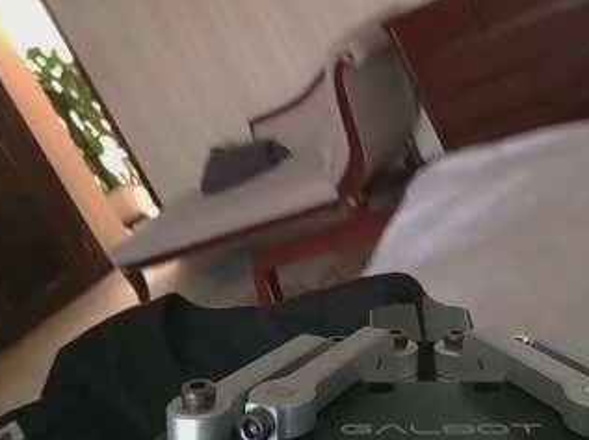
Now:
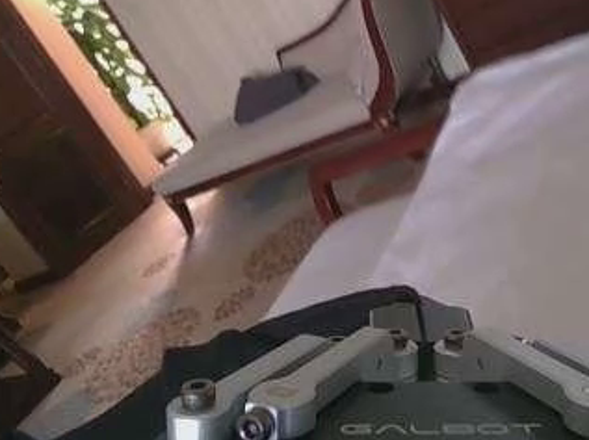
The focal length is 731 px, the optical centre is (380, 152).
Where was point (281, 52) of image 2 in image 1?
[254, 123]
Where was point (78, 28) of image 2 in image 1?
[56, 87]
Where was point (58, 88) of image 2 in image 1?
[25, 146]
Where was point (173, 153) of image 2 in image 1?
[142, 218]
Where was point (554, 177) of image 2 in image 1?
[501, 292]
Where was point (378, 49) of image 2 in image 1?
[348, 126]
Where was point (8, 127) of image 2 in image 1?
out of view
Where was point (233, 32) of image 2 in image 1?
[207, 100]
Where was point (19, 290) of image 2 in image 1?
out of view
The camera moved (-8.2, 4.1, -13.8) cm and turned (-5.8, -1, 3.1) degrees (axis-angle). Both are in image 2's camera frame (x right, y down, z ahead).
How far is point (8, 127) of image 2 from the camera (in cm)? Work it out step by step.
Same point in image 1: out of view, so can't triangulate
Estimated depth ≈ 465.6 cm
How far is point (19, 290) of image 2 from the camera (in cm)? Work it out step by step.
Same point in image 1: out of view, so can't triangulate
Estimated depth ≈ 489.6 cm
